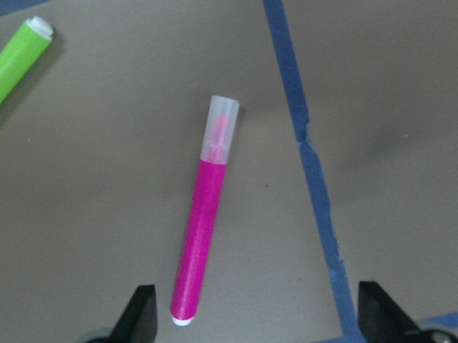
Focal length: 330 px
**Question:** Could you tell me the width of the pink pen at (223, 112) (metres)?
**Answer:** 0.015 m

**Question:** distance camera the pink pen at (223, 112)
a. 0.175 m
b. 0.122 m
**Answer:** a.

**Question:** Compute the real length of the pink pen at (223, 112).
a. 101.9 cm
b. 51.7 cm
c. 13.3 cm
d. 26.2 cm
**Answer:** c.

